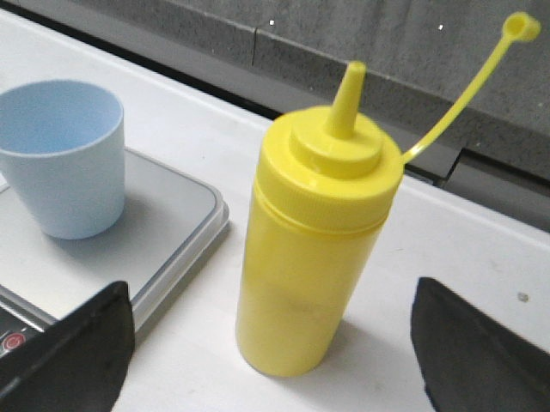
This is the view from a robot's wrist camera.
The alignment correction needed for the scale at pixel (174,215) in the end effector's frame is 8 cm to the left and 5 cm down.
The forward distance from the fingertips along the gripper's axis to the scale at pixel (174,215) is 18 cm.
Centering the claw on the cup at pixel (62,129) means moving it 14 cm to the left and 1 cm up.
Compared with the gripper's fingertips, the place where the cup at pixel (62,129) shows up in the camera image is higher.
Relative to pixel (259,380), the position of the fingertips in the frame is higher.
